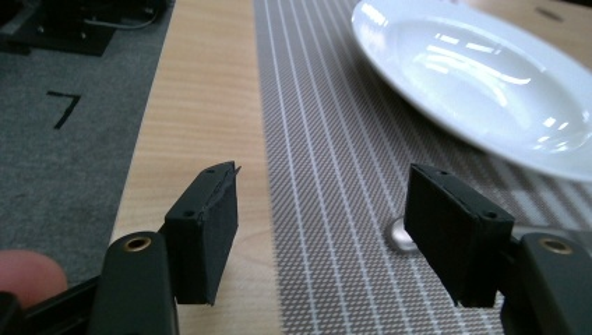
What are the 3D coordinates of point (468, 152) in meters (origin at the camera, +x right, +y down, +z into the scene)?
(0.118, -0.010, 0.206)

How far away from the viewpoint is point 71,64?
113.0 cm

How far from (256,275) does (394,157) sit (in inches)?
4.40

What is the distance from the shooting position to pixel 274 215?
0.470 ft

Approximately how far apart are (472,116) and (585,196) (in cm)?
8.8

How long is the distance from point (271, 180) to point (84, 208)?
859 millimetres

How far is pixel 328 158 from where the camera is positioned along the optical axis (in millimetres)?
174

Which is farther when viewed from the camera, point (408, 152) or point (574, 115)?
point (574, 115)

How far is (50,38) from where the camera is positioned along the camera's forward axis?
1170mm

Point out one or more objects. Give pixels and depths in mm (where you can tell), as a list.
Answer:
- knife [401, 235]
- white plate [481, 84]: 259 mm

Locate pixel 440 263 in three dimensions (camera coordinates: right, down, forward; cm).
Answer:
(3.9, 2.6, 8.2)

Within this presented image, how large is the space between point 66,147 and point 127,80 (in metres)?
0.361

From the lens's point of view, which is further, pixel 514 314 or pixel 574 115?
pixel 574 115

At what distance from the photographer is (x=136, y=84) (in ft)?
3.729

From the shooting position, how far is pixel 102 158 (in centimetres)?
90.9

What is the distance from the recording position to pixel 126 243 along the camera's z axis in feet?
0.211

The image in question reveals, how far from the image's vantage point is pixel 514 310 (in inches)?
2.53

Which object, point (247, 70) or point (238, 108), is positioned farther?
point (247, 70)
